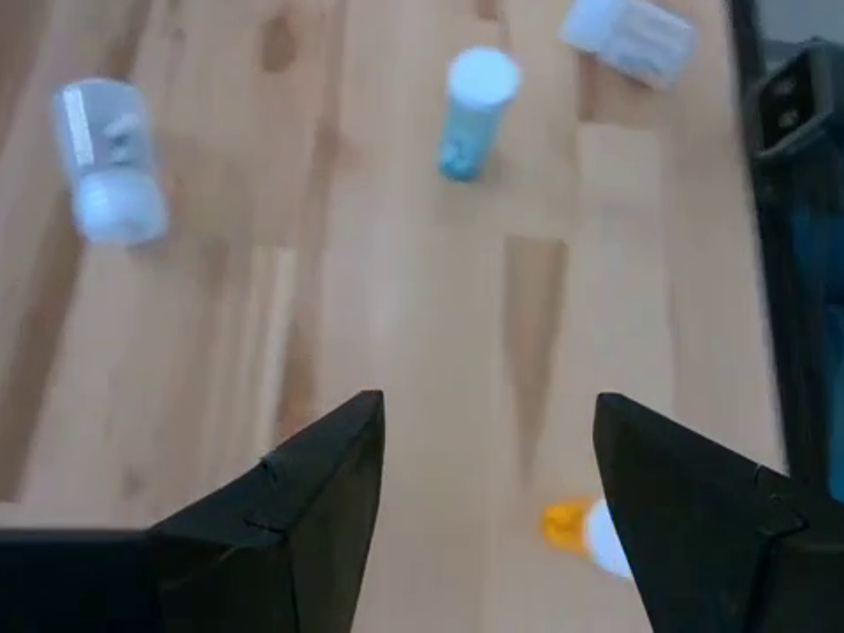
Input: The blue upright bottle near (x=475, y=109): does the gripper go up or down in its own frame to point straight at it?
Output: up
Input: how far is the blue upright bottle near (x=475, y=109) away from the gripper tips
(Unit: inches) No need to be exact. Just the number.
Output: 6
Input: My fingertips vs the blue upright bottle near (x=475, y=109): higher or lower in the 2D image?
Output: lower
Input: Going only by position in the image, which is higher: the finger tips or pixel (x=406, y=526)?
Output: the finger tips
